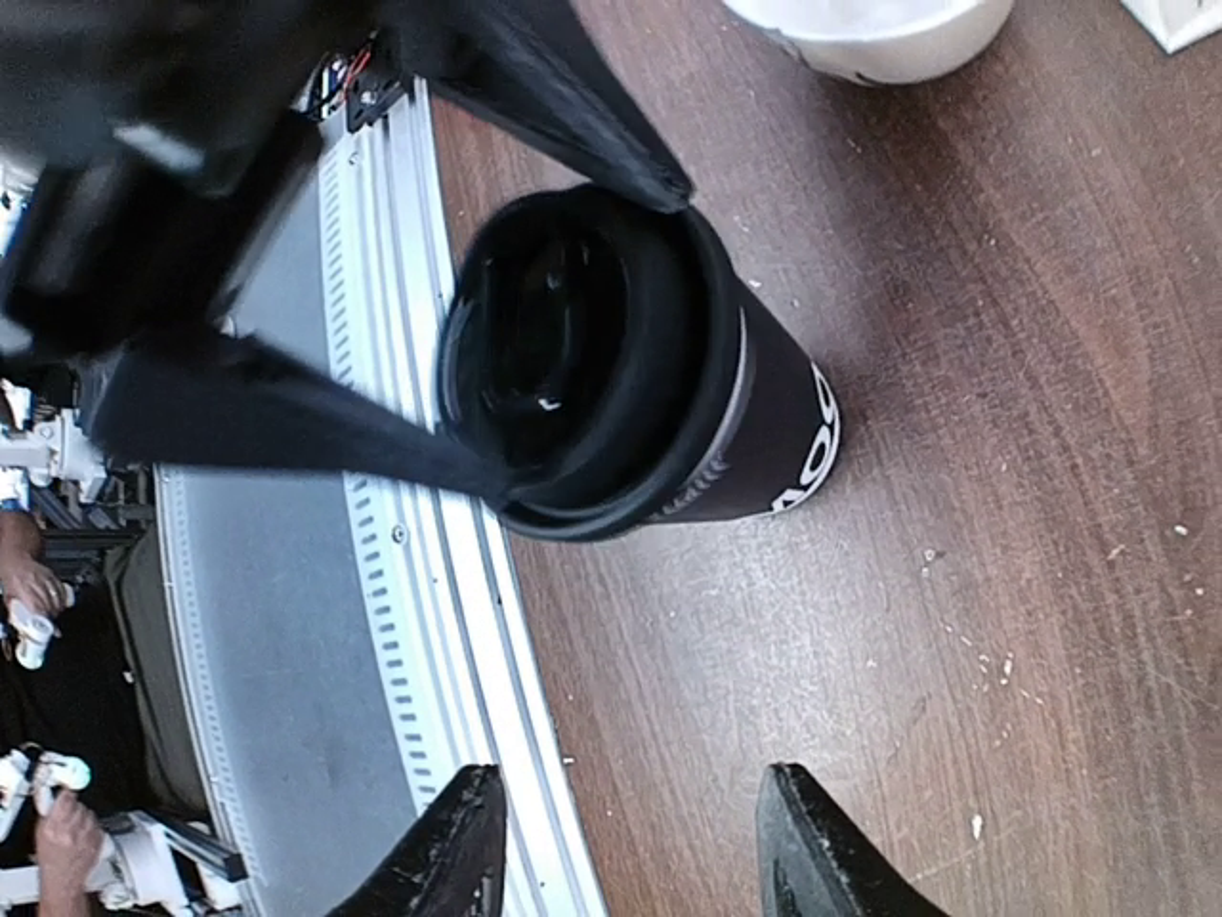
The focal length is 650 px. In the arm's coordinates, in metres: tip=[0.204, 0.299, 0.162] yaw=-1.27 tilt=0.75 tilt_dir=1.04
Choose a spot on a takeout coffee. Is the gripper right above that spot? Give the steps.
Takeout coffee: pixel (764, 421)
Where the gripper would land: (849, 642)
Offset right in the image ≈ 0.002 m
Offset up in the image ≈ 0.067 m
Image right, in the arm's axes = (cos(yaw), sin(yaw)) = (cos(-1.27), sin(-1.27)) = (0.296, -0.955)
Image up, in the arm's axes = (-sin(yaw), cos(yaw)) = (0.955, 0.296)
Move = offset right · image right + offset up · image up = 0.002 · (0.296, -0.955) + 0.067 · (0.955, 0.296) = (0.065, 0.018) m
Target = tip + move = (0.204, 0.299) + (0.065, 0.018) = (0.269, 0.317) m
Length of the move = √(0.065² + 0.018²) = 0.067 m
Lined up (within 0.02 m)? 0.067 ≥ 0.02, so no
